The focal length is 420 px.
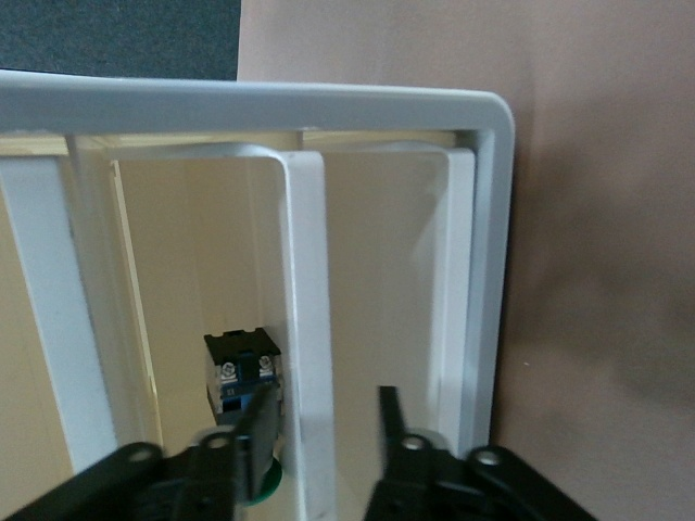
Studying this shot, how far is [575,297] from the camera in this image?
0.15 metres

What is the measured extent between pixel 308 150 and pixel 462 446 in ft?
0.47

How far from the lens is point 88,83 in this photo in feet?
0.32

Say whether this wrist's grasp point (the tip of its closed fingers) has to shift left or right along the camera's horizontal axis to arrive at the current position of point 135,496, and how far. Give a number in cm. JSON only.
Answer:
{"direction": "left", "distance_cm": 4.3}

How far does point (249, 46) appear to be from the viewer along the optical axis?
47.7 cm

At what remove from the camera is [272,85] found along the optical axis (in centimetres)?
11.4

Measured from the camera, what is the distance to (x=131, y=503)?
0.335 feet

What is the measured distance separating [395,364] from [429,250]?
0.245 feet

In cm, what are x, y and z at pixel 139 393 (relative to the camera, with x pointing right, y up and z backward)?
(-8.3, -5.0, -16.3)

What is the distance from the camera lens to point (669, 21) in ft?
0.39

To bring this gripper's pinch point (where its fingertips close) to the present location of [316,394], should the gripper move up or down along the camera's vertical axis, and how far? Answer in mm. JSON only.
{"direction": "up", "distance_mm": 19}

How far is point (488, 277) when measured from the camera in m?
0.17

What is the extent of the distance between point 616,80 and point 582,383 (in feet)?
0.34

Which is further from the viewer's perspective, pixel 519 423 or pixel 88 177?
pixel 519 423

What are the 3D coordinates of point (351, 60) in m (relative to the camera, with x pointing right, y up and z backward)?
(0.000, 0.135, -0.277)

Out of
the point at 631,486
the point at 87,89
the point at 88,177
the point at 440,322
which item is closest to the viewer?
the point at 87,89

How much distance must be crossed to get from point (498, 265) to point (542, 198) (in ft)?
0.10

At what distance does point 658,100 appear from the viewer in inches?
4.81

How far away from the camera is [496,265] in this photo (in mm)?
171

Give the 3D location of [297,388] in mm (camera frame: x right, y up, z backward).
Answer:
(-18, -41, -140)

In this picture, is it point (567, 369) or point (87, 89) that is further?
point (567, 369)

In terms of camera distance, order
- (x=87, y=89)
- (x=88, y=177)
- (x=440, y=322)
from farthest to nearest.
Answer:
(x=440, y=322)
(x=88, y=177)
(x=87, y=89)

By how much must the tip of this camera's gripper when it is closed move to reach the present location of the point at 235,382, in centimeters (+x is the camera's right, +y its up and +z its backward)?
(-4.1, 1.0, -2.3)

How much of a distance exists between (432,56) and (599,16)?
85mm

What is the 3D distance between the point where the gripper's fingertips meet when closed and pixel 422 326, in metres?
0.07

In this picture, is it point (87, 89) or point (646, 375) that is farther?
point (646, 375)

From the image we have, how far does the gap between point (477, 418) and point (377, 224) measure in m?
0.11
